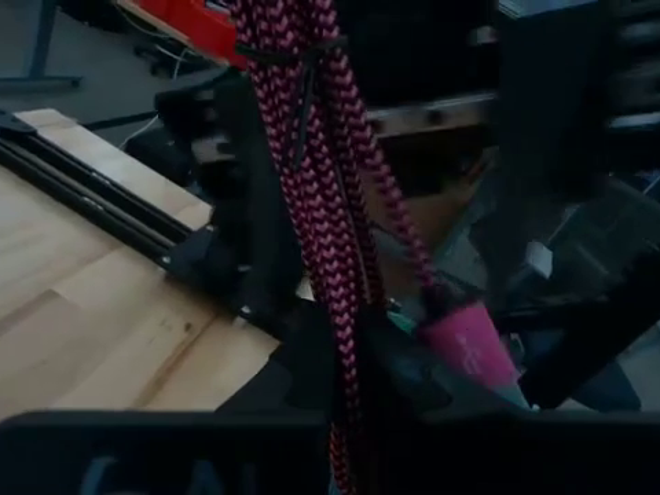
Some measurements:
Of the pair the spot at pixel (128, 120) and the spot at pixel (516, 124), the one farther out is the spot at pixel (128, 120).
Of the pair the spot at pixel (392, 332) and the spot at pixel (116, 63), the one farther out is the spot at pixel (116, 63).
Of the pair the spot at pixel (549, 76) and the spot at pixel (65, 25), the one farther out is the spot at pixel (65, 25).
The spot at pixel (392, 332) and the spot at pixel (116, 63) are 159 inches apart.
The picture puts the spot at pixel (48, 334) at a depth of 15 inches.
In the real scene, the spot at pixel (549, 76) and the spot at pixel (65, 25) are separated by 177 inches, point to point.
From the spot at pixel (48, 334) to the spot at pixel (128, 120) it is 108 inches.
